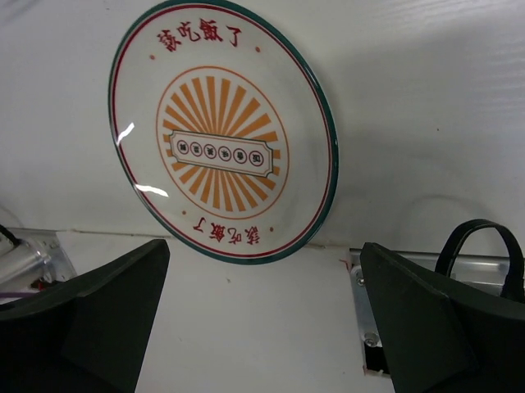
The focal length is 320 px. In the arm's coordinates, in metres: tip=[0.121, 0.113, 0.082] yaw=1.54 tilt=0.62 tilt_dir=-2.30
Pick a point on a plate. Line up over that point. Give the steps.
Plate: pixel (223, 128)
Going straight down, the gripper lands at: (324, 180)
Error right in the picture ≈ -0.083 m
Error up in the picture ≈ 0.023 m
Picture right, in the arm's axes = (cos(yaw), sin(yaw)) = (cos(1.54), sin(1.54)) = (0.031, 1.000)
Picture up, in the arm's axes = (-sin(yaw), cos(yaw)) = (-1.000, 0.031)
Move = error right × picture right + error up × picture up = -0.083 × (0.031, 1.000) + 0.023 × (-1.000, 0.031) = (-0.026, -0.082) m
Target = tip + move = (0.121, 0.113) + (-0.026, -0.082) = (0.095, 0.031) m
Distance to move = √((-0.026)² + (-0.082)²) = 0.086 m
Lined up before moving (within 0.02 m)? 0.086 ≥ 0.02, so no
